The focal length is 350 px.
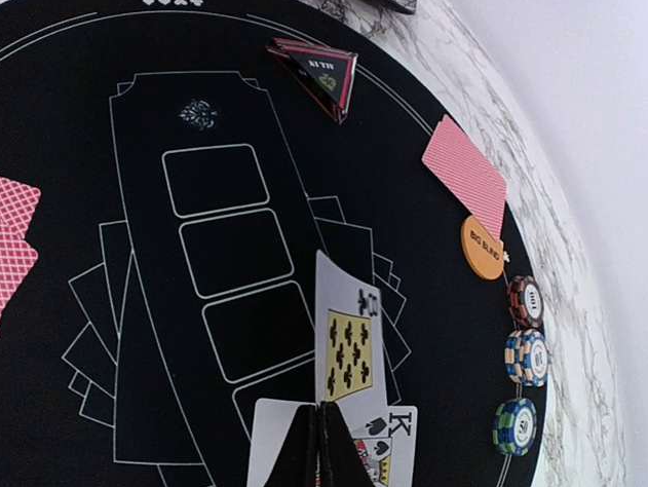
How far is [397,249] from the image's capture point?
19.5cm

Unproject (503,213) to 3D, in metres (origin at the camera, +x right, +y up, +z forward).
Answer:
(0.153, 0.025, 0.275)

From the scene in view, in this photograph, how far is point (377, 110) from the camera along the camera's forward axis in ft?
0.752

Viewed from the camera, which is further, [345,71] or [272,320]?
[345,71]

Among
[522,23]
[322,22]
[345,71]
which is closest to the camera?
[345,71]

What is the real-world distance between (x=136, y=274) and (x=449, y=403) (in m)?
0.174

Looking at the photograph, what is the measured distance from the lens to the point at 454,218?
0.233 m

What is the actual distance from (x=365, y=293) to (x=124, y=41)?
18.7 cm

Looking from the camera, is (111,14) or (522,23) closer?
(111,14)

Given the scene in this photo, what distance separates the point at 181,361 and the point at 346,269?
8.9cm

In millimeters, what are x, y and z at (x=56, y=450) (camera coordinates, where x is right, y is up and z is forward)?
(-94, -74, 86)

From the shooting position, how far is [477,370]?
199mm

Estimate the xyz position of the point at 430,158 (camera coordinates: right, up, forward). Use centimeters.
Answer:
(7.6, 5.9, 23.8)

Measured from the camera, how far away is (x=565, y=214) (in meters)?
0.373

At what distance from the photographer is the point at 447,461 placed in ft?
0.548

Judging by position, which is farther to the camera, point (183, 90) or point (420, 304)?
point (420, 304)

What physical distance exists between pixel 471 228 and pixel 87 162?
23.4 centimetres

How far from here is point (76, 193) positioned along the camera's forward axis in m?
0.119

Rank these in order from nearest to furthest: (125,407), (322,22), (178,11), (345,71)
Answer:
(125,407)
(178,11)
(345,71)
(322,22)

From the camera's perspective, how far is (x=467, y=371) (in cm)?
19.5

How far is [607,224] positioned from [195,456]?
1.679 ft

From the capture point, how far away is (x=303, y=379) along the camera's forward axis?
14.4 cm

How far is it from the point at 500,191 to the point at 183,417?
0.948 ft
